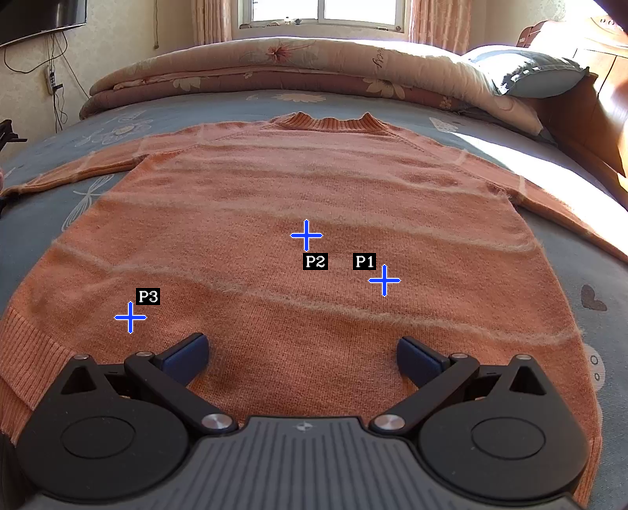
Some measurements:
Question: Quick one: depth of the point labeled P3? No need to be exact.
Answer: 0.16 meters

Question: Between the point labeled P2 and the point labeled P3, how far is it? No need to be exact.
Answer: 0.14 meters

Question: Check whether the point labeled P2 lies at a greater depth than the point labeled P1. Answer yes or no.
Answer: Yes

